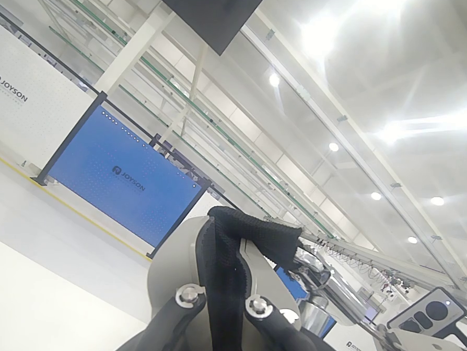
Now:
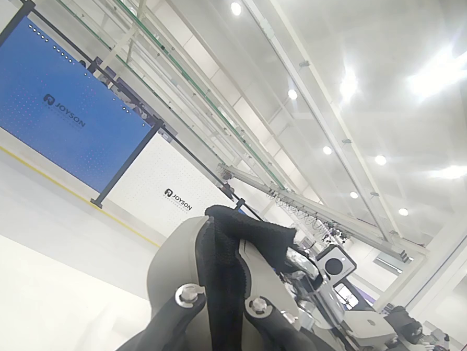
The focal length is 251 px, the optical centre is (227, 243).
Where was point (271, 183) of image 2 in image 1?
[319, 232]
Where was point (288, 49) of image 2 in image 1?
[325, 108]
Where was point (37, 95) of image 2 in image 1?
[107, 167]
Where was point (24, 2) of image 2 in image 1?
[98, 94]
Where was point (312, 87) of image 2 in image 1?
[352, 138]
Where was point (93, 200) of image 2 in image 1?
[148, 254]
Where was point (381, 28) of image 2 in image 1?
[417, 76]
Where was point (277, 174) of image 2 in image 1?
[324, 223]
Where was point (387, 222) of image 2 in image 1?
[456, 267]
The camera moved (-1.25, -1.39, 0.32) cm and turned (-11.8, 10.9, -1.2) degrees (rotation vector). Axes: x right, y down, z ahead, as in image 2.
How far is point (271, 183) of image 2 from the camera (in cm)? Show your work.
Match in image 1: (319, 232)
Lens distortion: small
With the camera's turn undone = (319, 232) rotated by (11.8, -10.9, 1.2) degrees = (270, 182)
Disparity in x = 270 - 271 = -1 px, too small to triangulate
Depth ≈ 640.2 cm
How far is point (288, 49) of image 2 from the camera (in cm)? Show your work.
Match in image 1: (325, 108)
Lens distortion: too large to triangulate
Depth ≈ 367.9 cm
